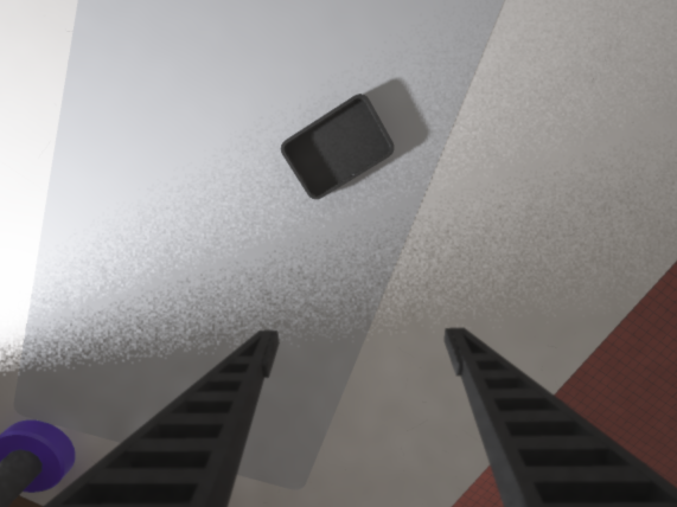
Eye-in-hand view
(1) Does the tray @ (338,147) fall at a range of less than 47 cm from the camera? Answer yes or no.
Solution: yes
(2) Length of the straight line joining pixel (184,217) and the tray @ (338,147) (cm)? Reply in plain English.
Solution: The straight-line distance between pixel (184,217) and the tray @ (338,147) is 17.7 cm.
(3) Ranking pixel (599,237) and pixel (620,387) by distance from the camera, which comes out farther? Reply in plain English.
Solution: Between pixel (620,387) and pixel (599,237), the one that lies farther from the camera is pixel (620,387).
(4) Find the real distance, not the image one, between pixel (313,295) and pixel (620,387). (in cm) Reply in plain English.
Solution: Measured point to point, pixel (313,295) and pixel (620,387) are 151.6 cm apart.
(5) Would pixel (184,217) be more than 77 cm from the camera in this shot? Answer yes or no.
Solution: no
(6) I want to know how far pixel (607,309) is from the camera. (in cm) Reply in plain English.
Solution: Pixel (607,309) is at a depth of 40.0 cm.
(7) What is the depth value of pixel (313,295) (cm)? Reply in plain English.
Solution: Pixel (313,295) appears at a camera distance of 40.2 cm.
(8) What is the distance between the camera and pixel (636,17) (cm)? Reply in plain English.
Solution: The camera sees pixel (636,17) at a depth of 32.1 cm.
